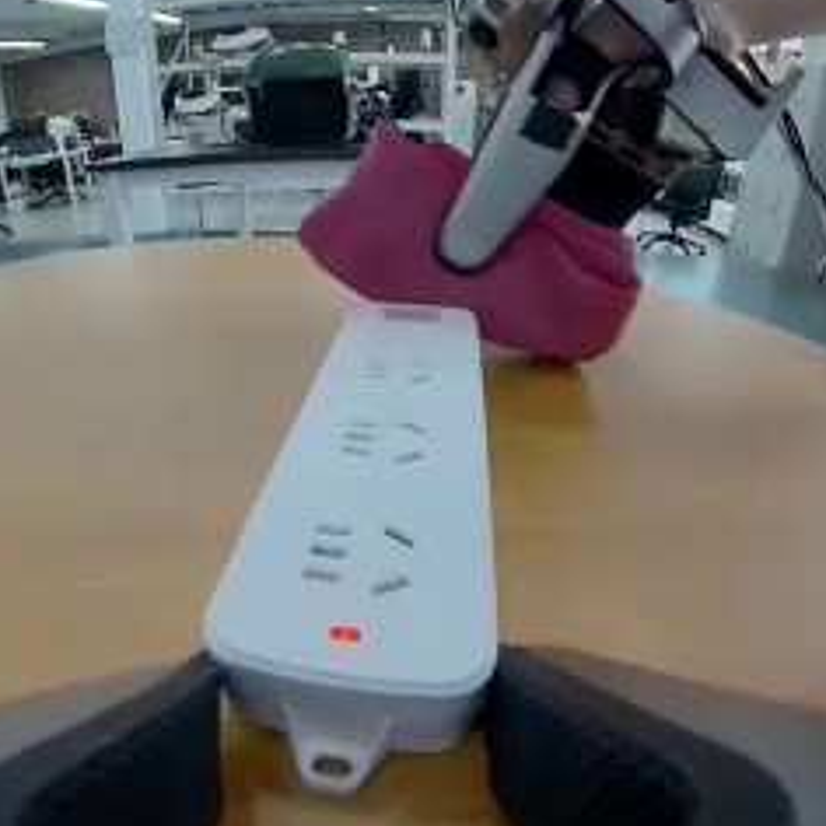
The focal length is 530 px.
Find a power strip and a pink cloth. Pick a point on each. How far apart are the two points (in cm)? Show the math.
Power strip: pixel (351, 610), depth ≈ 9.7 cm
Pink cloth: pixel (554, 292), depth ≈ 21.5 cm
Gap in the image plane ≈ 12.2 cm
Depth gap = 21.5 - 9.7 = 11.8 cm
Straight-line distance = sqrt(gap in the image plane^2 + depth gap^2) = sqrt(12.2^2 + 11.8^2) = 17.0 cm
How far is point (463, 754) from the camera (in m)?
0.092
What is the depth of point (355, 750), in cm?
9.0
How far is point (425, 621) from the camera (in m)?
0.096
